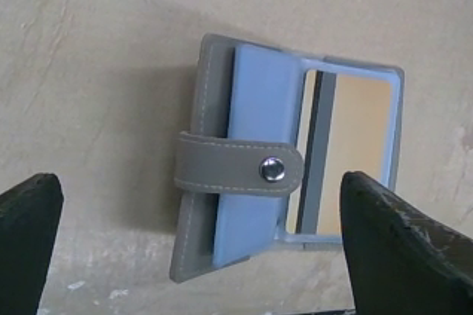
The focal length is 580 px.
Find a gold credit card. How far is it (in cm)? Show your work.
Pixel: (347, 109)
Opposite edges: (331, 236), (352, 75)
Size in the image = sqrt((352 - 331)^2 + (236 - 75)^2) = 162 px
Real size: about 8.7 cm
Depth = focal length * real size / size in the image = 580 * 8.7 / 162 = 31.1 cm
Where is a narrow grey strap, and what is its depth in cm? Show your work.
Pixel: (214, 165)
Opposite edges: (175, 160), (302, 174)
Size in the image = sqrt((302 - 175)^2 + (174 - 160)^2) = 128 px
Real size: about 4.9 cm
Depth = focal length * real size / size in the image = 580 * 4.9 / 128 = 22.2 cm
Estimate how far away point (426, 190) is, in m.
0.355
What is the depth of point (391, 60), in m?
0.336
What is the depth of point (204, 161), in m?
0.221
